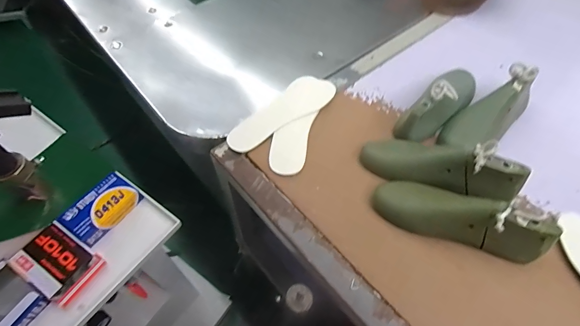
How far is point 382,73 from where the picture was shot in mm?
674

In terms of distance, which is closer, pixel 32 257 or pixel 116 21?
pixel 32 257

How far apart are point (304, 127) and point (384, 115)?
0.520 ft

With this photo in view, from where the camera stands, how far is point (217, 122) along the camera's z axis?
2.014 ft

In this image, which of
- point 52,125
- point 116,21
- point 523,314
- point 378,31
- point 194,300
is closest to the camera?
point 523,314

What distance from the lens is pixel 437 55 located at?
694 millimetres

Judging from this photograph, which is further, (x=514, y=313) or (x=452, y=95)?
(x=452, y=95)

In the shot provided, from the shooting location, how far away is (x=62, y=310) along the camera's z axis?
1.618ft

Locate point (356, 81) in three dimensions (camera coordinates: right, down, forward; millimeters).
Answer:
(135, -166, 660)

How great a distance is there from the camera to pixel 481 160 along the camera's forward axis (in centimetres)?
45.9

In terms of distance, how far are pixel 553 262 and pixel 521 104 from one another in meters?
0.281

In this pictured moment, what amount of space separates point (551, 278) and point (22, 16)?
238.7 centimetres

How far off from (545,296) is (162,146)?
48.80 inches

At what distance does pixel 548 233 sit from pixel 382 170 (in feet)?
0.742

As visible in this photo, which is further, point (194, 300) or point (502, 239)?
point (194, 300)

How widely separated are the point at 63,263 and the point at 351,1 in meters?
0.866

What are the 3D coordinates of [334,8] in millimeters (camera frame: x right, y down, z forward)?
(115, -406, 855)

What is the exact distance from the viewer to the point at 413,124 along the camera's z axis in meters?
0.535

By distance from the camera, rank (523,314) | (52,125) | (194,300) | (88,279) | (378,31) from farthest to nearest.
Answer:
(194,300)
(378,31)
(52,125)
(88,279)
(523,314)

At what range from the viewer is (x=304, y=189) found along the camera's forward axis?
52.0cm

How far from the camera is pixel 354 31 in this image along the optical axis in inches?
32.64

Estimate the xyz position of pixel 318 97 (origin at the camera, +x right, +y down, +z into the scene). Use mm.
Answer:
(55, -125, 622)

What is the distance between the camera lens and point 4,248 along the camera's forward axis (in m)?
0.501
